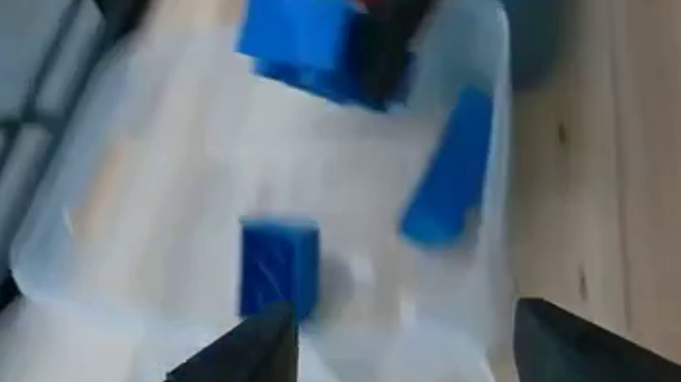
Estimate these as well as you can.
* **the blue block at (278,241) approach depth from the gripper tips:** 16.1 centimetres
* **required lateral move for the blue block at (278,241):** Left
